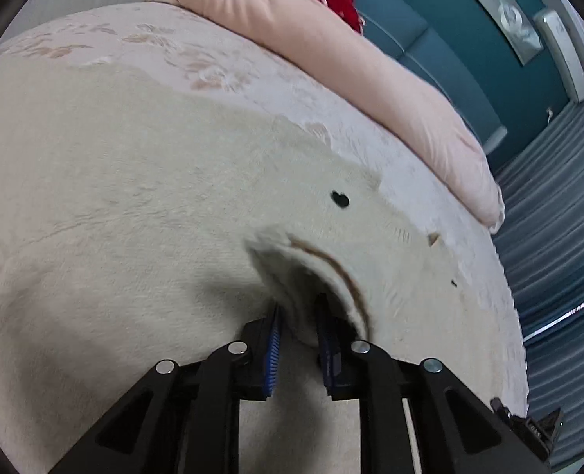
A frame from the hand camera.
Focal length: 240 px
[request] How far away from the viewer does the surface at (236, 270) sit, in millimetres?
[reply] The estimated depth of the surface at (236, 270) from the camera is 129 millimetres.
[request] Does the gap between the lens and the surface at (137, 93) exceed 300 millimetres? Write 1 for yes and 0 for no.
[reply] 0
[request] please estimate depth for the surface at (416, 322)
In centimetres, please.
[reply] The surface at (416, 322) sits 20.2 centimetres from the camera.
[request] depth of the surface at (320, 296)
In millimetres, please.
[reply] The estimated depth of the surface at (320, 296) from the camera is 106 millimetres.
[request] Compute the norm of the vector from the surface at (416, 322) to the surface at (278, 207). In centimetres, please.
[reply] Taking depth into account, the surface at (416, 322) and the surface at (278, 207) are 17.0 centimetres apart.
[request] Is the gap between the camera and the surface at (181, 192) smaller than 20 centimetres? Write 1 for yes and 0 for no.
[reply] 1
